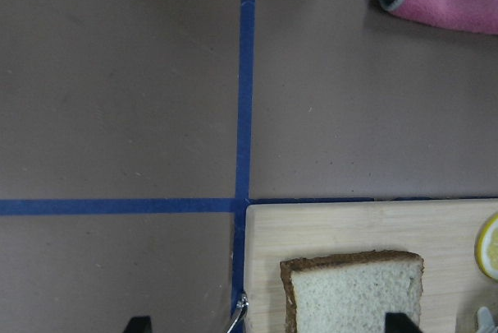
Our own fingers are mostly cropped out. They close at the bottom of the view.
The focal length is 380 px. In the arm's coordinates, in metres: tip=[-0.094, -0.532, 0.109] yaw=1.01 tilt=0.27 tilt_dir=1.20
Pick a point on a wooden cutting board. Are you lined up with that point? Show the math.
Wooden cutting board: at (438, 229)
Spot straight below the gripper: (215, 260)
Gap right in the picture ≈ 0.170 m
Gap up in the picture ≈ 0.013 m
Picture right, in the arm's axes = (cos(yaw), sin(yaw)) = (cos(1.01), sin(1.01)) = (0.532, 0.847)
Picture up, in the arm's axes = (-sin(yaw), cos(yaw)) = (-0.847, 0.532)
Move = gap right · picture right + gap up · picture up = 0.170 · (0.532, 0.847) + 0.013 · (-0.847, 0.532) = (0.079, 0.151) m
Target = tip + move = (-0.094, -0.532) + (0.079, 0.151) = (-0.015, -0.381) m
Length of the move = √(0.079² + 0.151²) = 0.170 m
Lined up (within 0.02 m)? 0.170 ≥ 0.02, so no
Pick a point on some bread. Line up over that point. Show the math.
Bread: at (340, 295)
Spot straight below the gripper: (215, 260)
Gap right in the picture ≈ 0.082 m
Gap up in the picture ≈ -0.025 m
Picture right, in the arm's axes = (cos(yaw), sin(yaw)) = (cos(1.01), sin(1.01)) = (0.532, 0.847)
Picture up, in the arm's axes = (-sin(yaw), cos(yaw)) = (-0.847, 0.532)
Move = gap right · picture right + gap up · picture up = 0.082 · (0.532, 0.847) + (-0.025) · (-0.847, 0.532) = (0.065, 0.056) m
Target = tip + move = (-0.094, -0.532) + (0.065, 0.056) = (-0.029, -0.476) m
Length of the move = √(0.065² + 0.056²) = 0.086 m
Already lined up (within 0.02 m)? 0.086 ≥ 0.02, so no
